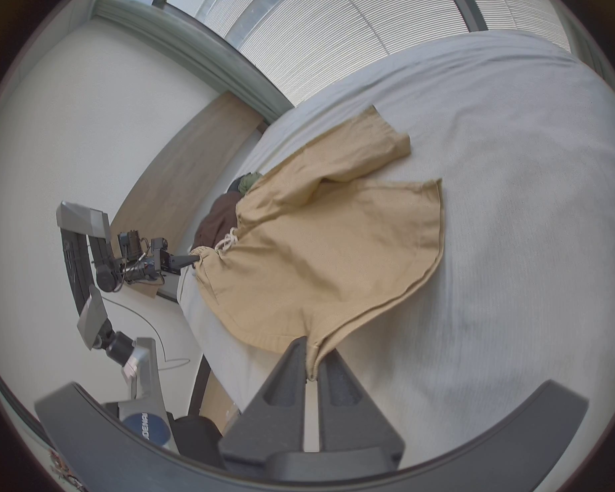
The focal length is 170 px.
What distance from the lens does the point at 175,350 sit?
0.809m

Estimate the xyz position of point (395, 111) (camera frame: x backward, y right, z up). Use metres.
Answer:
(-0.273, 0.177, 0.275)

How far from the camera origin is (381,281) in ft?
0.486

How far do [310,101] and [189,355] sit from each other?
1741 millimetres

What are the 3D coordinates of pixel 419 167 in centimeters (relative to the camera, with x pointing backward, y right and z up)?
(-18.4, 14.2, 10.0)

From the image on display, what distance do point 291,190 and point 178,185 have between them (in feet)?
3.103

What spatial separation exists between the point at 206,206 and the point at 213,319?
84.3 centimetres

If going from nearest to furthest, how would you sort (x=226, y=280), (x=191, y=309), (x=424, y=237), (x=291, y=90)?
(x=424, y=237) < (x=226, y=280) < (x=191, y=309) < (x=291, y=90)

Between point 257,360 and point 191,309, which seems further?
point 191,309

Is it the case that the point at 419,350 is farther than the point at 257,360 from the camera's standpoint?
No

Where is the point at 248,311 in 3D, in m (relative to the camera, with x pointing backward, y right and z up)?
(-0.240, -0.088, -0.096)

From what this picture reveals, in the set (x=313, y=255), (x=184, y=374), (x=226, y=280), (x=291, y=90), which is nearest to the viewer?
(x=313, y=255)

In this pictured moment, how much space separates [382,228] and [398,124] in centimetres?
22.2

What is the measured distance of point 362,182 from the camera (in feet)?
0.760

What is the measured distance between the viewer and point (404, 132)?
0.228 meters

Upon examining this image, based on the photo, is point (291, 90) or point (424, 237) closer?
point (424, 237)

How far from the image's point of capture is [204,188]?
0.946 metres

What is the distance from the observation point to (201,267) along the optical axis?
0.353 m

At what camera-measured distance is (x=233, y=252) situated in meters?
0.364

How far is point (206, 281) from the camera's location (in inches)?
12.24

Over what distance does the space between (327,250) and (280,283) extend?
8.3 centimetres

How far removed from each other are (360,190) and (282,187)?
0.598ft

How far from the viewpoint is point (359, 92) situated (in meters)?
0.438
